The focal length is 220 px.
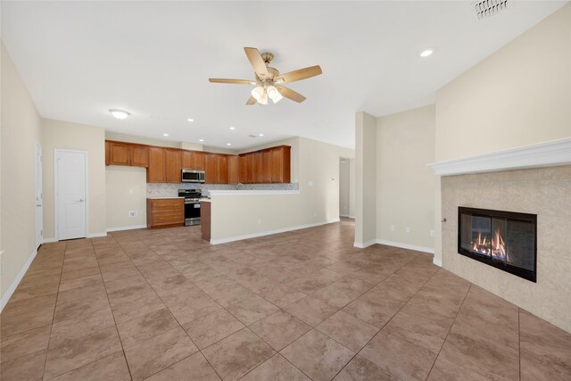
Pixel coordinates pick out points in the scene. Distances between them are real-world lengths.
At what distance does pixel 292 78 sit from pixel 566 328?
341cm

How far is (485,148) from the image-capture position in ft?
8.52

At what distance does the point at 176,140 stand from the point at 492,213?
25.2 feet

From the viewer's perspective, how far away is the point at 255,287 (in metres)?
2.63

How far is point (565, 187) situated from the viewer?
1930 mm

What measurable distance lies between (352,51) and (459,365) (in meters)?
2.96

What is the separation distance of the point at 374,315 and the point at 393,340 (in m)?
0.33

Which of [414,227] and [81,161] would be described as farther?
[81,161]

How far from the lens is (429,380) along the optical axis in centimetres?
136

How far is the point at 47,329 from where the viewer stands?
1853mm

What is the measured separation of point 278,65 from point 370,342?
9.89 feet

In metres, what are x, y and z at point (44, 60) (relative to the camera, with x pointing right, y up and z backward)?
(-2.93, 1.58, -2.61)

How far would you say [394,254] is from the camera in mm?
3895

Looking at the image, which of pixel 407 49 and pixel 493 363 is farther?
pixel 407 49

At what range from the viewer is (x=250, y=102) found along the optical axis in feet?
9.90

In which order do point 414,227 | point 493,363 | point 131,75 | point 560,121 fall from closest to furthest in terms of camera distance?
point 493,363 < point 560,121 < point 131,75 < point 414,227

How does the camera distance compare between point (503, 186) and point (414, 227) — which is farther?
point (414, 227)

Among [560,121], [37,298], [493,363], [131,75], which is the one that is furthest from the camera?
[131,75]

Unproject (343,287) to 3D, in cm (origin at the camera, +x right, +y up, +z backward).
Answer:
(70, -119, -262)

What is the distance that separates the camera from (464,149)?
9.46 ft

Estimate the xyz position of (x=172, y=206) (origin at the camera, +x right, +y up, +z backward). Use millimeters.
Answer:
(-3435, -489, -6547)

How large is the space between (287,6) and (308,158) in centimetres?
492

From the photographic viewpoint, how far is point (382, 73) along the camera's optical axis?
288 centimetres
